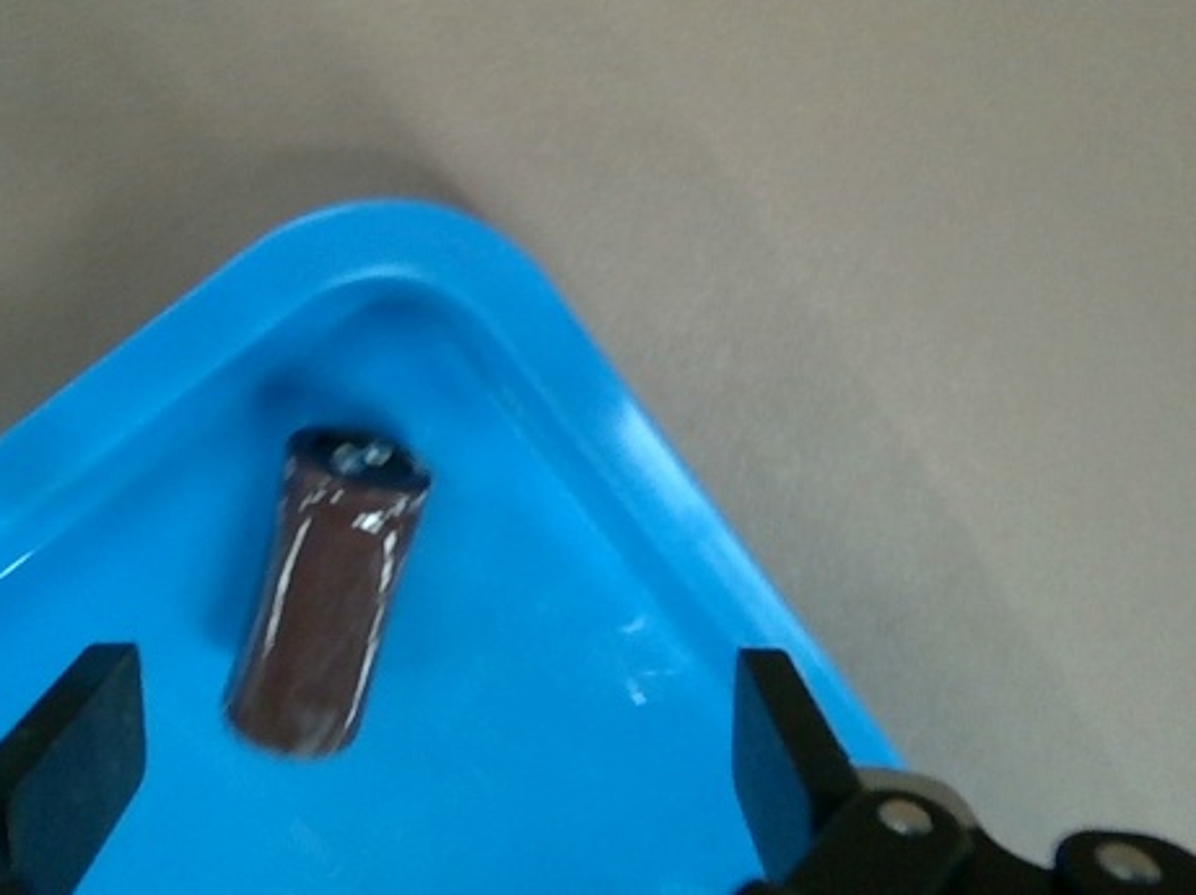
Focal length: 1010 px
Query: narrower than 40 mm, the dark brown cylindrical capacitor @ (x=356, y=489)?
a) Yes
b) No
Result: a
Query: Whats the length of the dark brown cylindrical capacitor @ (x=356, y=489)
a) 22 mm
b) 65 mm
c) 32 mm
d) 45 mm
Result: b
